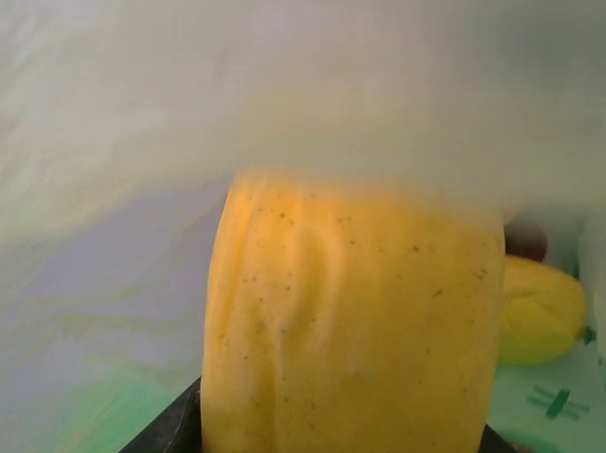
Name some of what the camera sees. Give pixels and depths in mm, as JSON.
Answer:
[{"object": "long yellow fruit", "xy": [352, 358], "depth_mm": 72}]

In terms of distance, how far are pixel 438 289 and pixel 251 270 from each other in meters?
0.034

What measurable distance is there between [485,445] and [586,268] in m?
0.157

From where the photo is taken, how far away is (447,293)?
73 mm

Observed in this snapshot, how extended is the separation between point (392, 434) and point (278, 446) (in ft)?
0.065

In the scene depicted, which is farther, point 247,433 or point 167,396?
point 167,396

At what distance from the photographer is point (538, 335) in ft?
0.510

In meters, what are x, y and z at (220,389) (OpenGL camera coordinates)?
(-0.015, -0.030, -0.077)

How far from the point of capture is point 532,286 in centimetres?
15.6

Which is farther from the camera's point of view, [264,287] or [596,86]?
[596,86]

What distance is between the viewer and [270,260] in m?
0.081

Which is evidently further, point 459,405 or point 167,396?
point 167,396

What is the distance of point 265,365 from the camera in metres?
0.077

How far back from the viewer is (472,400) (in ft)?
0.227

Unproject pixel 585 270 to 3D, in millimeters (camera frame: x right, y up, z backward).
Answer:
(122, -19, -184)

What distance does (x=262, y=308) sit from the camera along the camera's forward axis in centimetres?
8.0

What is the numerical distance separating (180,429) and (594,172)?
0.205m

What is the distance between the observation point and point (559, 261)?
0.618ft
